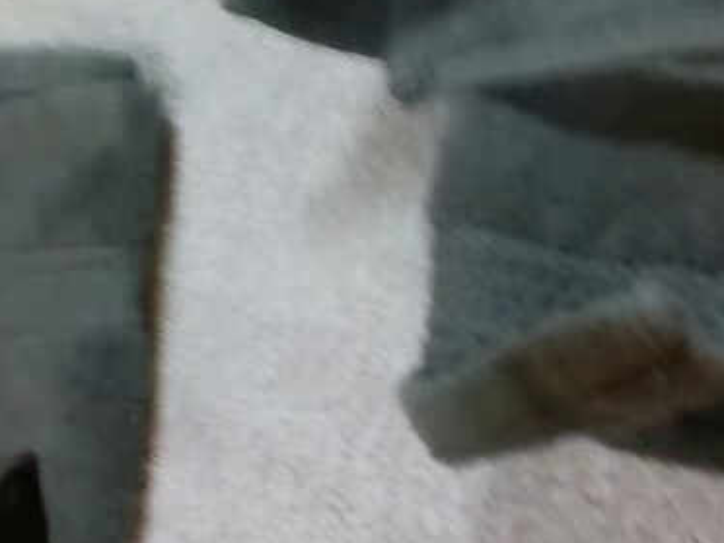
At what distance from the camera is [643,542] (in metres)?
0.266

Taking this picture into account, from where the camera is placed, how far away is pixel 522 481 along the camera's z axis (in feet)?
0.917

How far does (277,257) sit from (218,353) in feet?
0.104

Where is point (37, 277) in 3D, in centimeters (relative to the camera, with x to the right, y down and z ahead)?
(-9.4, 0.2, 34.1)

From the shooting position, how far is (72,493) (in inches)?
13.16

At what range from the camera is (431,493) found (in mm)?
292

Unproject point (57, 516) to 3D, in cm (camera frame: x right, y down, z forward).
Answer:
(-8.6, 6.9, 33.5)

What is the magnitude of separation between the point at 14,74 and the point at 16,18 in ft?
0.099

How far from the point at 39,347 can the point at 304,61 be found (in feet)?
0.367

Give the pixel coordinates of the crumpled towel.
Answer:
[623,189]

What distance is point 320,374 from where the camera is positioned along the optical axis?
31.1 centimetres

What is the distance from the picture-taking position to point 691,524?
0.261m

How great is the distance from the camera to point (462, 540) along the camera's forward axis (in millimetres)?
286

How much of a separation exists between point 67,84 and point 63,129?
1.5 centimetres

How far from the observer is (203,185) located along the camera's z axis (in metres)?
0.335
